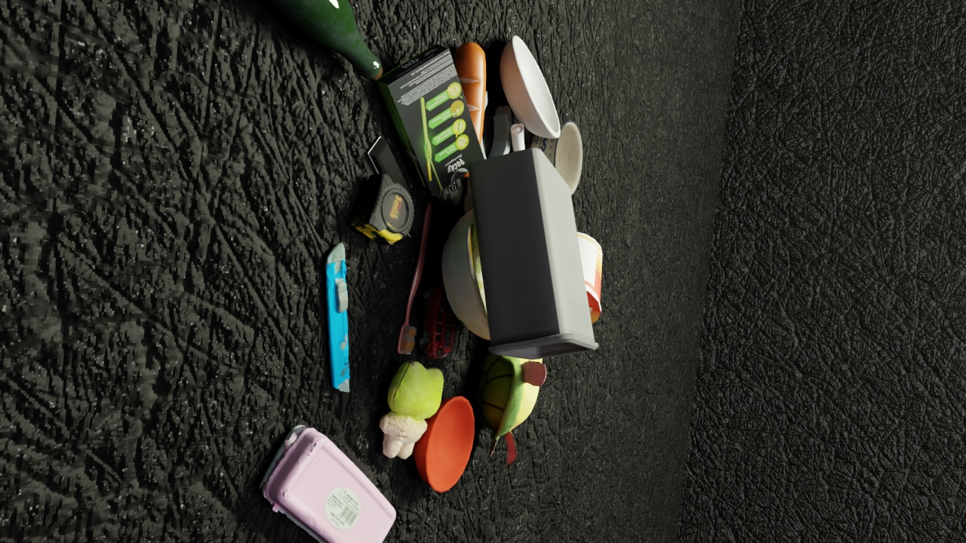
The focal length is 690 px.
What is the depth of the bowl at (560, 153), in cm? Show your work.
Edge pixels: (533, 136), (577, 187)
Real size across the line of sight ~ 10.3 cm
Apparent size = sqrt((577 - 533)**2 + (187 - 136)**2) = 67 px
Distance from the camera = focal length * real size / apparent size = 690 * 10.3 / 67 = 106.1 cm
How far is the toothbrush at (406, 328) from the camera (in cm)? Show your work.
Edge pixels: (429, 203), (403, 355)
Real size across the line of sight ~ 18.3 cm
Apparent size = sqrt((429 - 403)**2 + (355 - 203)**2) = 154 px
Distance from the camera = focal length * real size / apparent size = 690 * 18.3 / 154 = 82.0 cm
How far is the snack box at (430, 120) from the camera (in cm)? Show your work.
Edge pixels: (400, 65), (450, 184)
Real size across the line of sight ~ 14.4 cm
Apparent size = sqrt((450 - 400)**2 + (184 - 65)**2) = 129 px
Distance from the camera = focal length * real size / apparent size = 690 * 14.4 / 129 = 77.0 cm
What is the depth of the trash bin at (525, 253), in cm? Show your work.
Edge pixels: (512, 152), (545, 356)
Real size across the line of sight ~ 25.3 cm
Apparent size = sqrt((545 - 512)**2 + (356 - 152)**2) = 207 px
Distance from the camera = focal length * real size / apparent size = 690 * 25.3 / 207 = 84.3 cm
